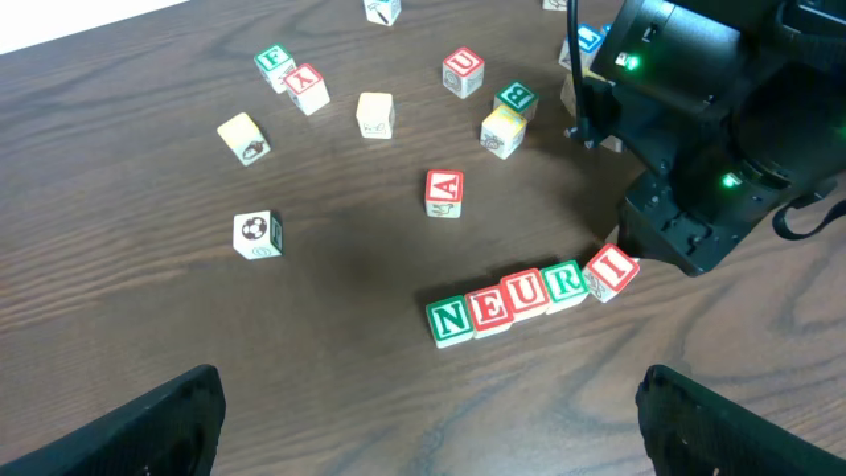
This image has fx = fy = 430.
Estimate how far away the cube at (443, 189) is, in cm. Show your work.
Actual span ≈ 4.0 cm
Edges: (441, 217), (445, 171)
Span in pixels = sqrt((445 - 441)^2 + (217 - 171)^2) = 46 px
Distance from the camera = focal length * actual span / span in pixels = 430 * 4.0 / 46 = 37.4 cm
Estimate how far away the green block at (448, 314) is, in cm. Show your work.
Actual span ≈ 3.2 cm
Edges: (444, 300), (456, 342)
Span in pixels = sqrt((456 - 444)^2 + (342 - 300)^2) = 44 px
Distance from the camera = focal length * actual span / span in pixels = 430 * 3.2 / 44 = 31.3 cm
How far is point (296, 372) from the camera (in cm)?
33.4
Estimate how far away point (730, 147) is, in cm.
21.2
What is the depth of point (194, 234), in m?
0.385
